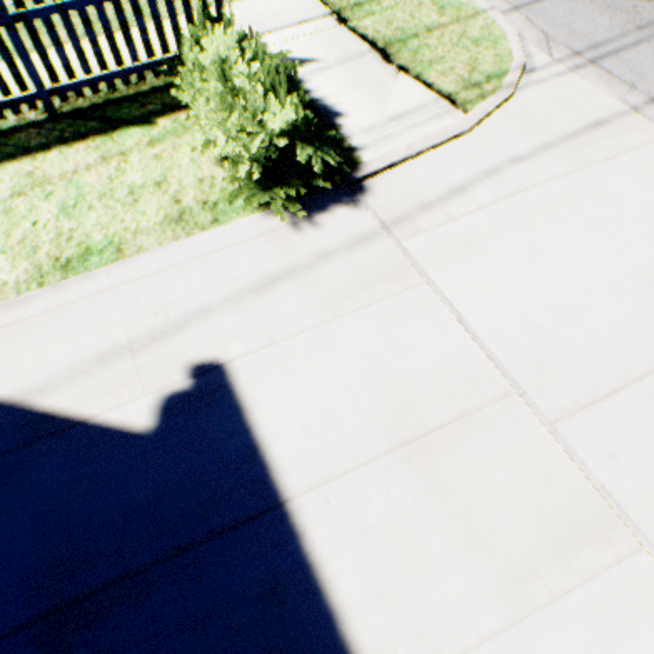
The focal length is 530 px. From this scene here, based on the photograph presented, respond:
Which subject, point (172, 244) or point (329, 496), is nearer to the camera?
point (329, 496)

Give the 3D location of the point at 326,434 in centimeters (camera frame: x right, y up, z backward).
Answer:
(-1, -78, -378)

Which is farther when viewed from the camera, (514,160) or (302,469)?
(514,160)

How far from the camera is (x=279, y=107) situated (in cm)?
512

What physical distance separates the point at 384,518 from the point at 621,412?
1.85 meters

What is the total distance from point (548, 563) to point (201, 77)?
5.88 m

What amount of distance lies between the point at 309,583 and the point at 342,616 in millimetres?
273

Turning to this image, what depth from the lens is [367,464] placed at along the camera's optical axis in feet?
11.9

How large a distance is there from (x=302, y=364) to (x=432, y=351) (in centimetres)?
103

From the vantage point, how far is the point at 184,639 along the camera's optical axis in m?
3.01

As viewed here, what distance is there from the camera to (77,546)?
133 inches

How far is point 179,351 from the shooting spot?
4323 millimetres

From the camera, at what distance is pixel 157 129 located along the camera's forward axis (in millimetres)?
6391

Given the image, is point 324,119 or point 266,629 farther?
point 324,119

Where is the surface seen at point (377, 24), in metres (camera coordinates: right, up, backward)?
(0.70, 4.12, -7.53)

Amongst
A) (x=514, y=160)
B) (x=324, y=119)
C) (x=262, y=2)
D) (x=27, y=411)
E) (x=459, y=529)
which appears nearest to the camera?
(x=459, y=529)

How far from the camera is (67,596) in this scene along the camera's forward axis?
3.19 meters

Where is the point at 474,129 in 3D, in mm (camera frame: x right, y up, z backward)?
(1608, 2138, -5926)

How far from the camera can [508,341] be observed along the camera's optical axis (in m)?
4.19

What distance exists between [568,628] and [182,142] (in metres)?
5.83

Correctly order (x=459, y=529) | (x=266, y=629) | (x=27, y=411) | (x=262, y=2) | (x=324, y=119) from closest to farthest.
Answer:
1. (x=266, y=629)
2. (x=459, y=529)
3. (x=27, y=411)
4. (x=324, y=119)
5. (x=262, y=2)

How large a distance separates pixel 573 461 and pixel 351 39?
6174mm

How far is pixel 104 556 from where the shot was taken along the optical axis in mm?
3329
